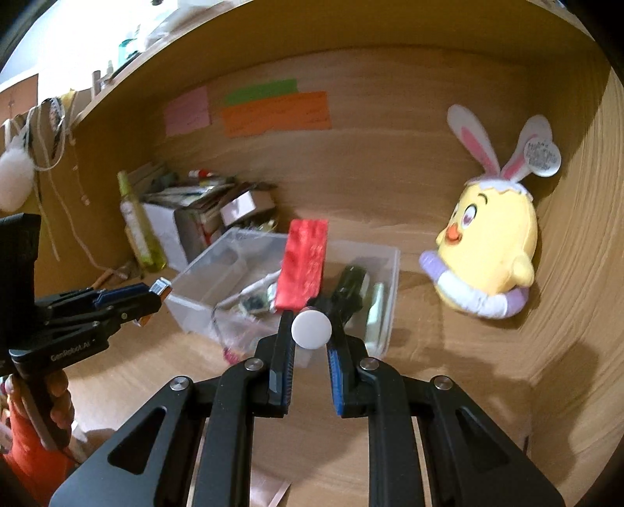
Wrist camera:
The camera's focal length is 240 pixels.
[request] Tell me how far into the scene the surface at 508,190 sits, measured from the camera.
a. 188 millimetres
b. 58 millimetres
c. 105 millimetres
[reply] a.
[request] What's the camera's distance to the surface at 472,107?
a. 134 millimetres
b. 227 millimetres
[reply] b.
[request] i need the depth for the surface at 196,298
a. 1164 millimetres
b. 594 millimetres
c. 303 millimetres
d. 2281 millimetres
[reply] c.
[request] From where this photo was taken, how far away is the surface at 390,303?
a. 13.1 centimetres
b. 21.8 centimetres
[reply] b.
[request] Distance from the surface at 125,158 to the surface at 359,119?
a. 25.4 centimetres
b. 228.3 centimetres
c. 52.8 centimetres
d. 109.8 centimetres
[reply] c.
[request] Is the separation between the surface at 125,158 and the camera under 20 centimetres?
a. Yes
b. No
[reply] b.
